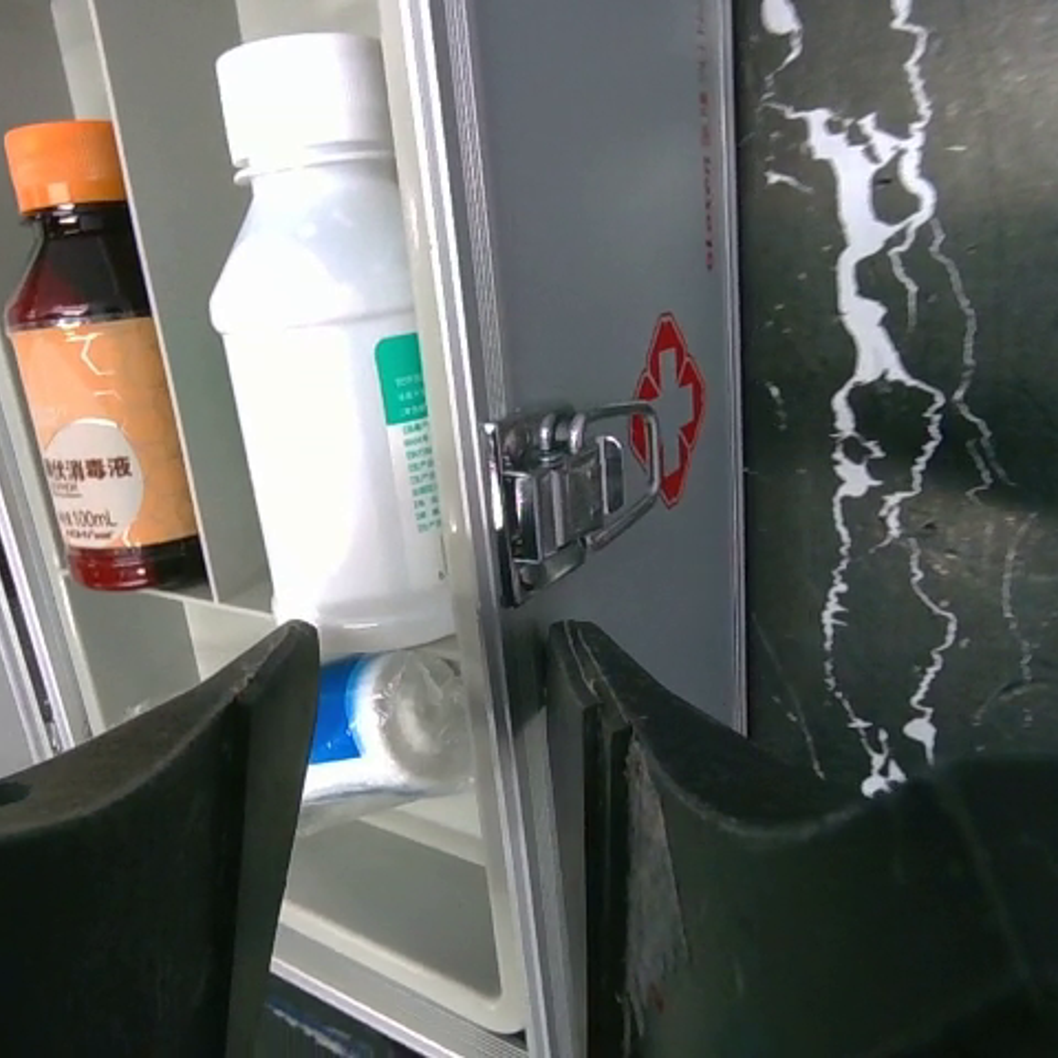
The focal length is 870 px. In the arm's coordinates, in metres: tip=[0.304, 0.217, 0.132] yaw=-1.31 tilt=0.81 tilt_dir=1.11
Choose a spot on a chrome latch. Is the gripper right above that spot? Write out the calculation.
Chrome latch: pixel (560, 508)
Where the gripper would land: (469, 612)
Error right in the picture ≈ 0.018 m
Error up in the picture ≈ 0.024 m
Picture right, in the arm's axes = (cos(yaw), sin(yaw)) = (cos(-1.31), sin(-1.31)) = (0.258, -0.966)
Picture up, in the arm's axes = (-sin(yaw), cos(yaw)) = (0.966, 0.258)
Move = error right · picture right + error up · picture up = 0.018 · (0.258, -0.966) + 0.024 · (0.966, 0.258) = (0.028, -0.011) m
New position = tip + move = (0.304, 0.217) + (0.028, -0.011) = (0.332, 0.206) m
Length of the move = √(0.028² + (-0.011)²) = 0.030 m
Lined up (within 0.02 m)? 0.030 ≥ 0.02, so no
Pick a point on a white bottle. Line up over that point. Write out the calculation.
White bottle: pixel (311, 298)
Where the gripper would land: (469, 612)
Error right in the picture ≈ -0.025 m
Error up in the picture ≈ 0.054 m
Picture right, in the arm's axes = (cos(yaw), sin(yaw)) = (cos(-1.31), sin(-1.31)) = (0.258, -0.966)
Picture up, in the arm's axes = (-sin(yaw), cos(yaw)) = (0.966, 0.258)
Move = error right · picture right + error up · picture up = -0.025 · (0.258, -0.966) + 0.054 · (0.966, 0.258) = (0.046, 0.038) m
New position = tip + move = (0.304, 0.217) + (0.046, 0.038) = (0.350, 0.255) m
Length of the move = √(0.046² + 0.038²) = 0.060 m
Lined up already (within 0.02 m)? 0.060 ≥ 0.02, so no
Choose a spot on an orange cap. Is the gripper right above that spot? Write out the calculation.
Orange cap: pixel (62, 164)
Where the gripper would land: (469, 612)
Error right in the picture ≈ -0.110 m
Error up in the picture ≈ 0.076 m
Picture right, in the arm's axes = (cos(yaw), sin(yaw)) = (cos(-1.31), sin(-1.31)) = (0.258, -0.966)
Picture up, in the arm's axes = (-sin(yaw), cos(yaw)) = (0.966, 0.258)
Move = error right · picture right + error up · picture up = -0.110 · (0.258, -0.966) + 0.076 · (0.966, 0.258) = (0.045, 0.126) m
New position = tip + move = (0.304, 0.217) + (0.045, 0.126) = (0.349, 0.343) m
Length of the move = √(0.045² + 0.126²) = 0.134 m
Lined up (within 0.02 m)? 0.134 ≥ 0.02, so no
